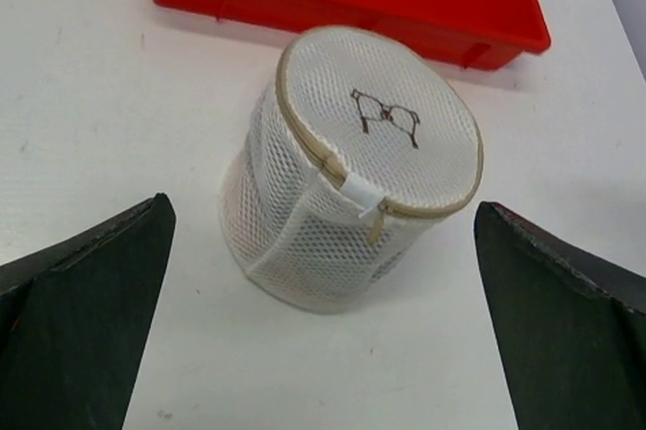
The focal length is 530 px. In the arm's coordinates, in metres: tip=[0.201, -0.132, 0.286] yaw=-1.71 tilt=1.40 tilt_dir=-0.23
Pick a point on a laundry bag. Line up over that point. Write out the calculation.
Laundry bag: pixel (353, 171)
Where the gripper would land: (150, 339)
Offset right in the picture ≈ 0.073 m
Offset up in the picture ≈ 0.078 m
Picture right, in the arm's axes = (cos(yaw), sin(yaw)) = (cos(-1.71), sin(-1.71)) = (-0.139, -0.990)
Picture up, in the arm's axes = (-sin(yaw), cos(yaw)) = (0.990, -0.139)
Move = offset right · picture right + offset up · picture up = 0.073 · (-0.139, -0.990) + 0.078 · (0.990, -0.139) = (0.067, -0.083) m
Goal = tip + move = (0.201, -0.132) + (0.067, -0.083) = (0.268, -0.215) m
Distance to move = √(0.067² + (-0.083)²) = 0.107 m
Lined up already (within 0.02 m)? 0.107 ≥ 0.02, so no
